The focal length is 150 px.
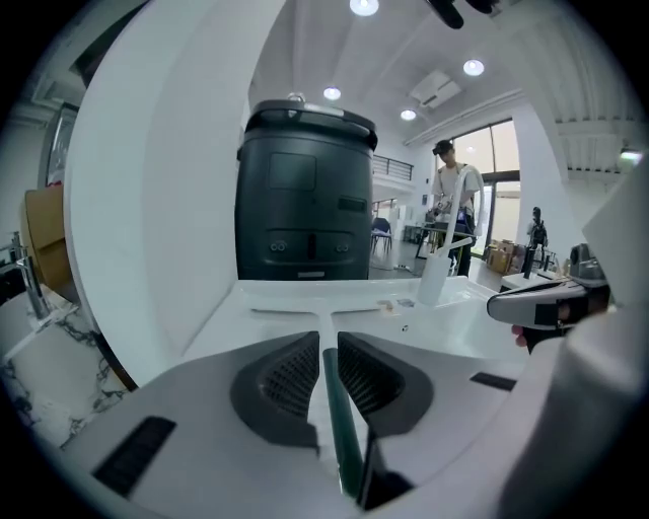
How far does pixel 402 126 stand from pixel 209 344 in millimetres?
7535

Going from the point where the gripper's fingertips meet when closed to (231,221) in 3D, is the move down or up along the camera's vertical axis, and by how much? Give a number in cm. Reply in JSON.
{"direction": "up", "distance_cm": 13.3}

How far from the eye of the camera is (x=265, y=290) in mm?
302

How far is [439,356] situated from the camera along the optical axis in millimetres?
60

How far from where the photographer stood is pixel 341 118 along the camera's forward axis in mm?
391

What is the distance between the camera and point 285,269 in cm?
52.5

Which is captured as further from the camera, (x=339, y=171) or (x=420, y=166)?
(x=420, y=166)

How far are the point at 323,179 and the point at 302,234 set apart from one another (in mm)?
199

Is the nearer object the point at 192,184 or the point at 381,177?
the point at 192,184

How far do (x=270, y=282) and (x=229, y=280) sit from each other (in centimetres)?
8.9

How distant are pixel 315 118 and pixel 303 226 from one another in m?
0.36

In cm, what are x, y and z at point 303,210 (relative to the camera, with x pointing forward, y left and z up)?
(49.2, 7.3, 15.6)

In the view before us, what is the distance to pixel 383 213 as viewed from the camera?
573.9cm

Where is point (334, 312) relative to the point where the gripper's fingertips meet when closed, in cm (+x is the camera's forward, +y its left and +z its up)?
(15.8, -0.7, -4.7)

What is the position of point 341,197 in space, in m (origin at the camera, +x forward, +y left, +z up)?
(0.515, -0.055, 0.212)

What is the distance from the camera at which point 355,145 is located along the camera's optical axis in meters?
0.49

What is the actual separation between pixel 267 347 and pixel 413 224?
6268 mm

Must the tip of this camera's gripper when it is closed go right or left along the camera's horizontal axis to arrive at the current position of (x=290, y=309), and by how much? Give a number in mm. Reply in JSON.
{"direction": "left", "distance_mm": 72}

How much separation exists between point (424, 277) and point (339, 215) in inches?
13.38

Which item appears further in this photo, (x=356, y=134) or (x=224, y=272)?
(x=356, y=134)

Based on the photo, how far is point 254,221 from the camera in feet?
1.56

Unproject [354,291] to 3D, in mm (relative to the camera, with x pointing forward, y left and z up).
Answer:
(337, -65, -77)

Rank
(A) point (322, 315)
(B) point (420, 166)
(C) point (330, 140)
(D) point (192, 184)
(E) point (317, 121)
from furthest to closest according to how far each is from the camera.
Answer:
(B) point (420, 166) > (C) point (330, 140) > (E) point (317, 121) > (A) point (322, 315) > (D) point (192, 184)

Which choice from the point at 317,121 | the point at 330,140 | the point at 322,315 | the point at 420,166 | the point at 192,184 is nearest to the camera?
the point at 192,184

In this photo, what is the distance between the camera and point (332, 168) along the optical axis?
1.578 feet

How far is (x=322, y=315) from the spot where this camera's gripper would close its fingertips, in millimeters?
154

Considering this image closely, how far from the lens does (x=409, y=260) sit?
2.82 m
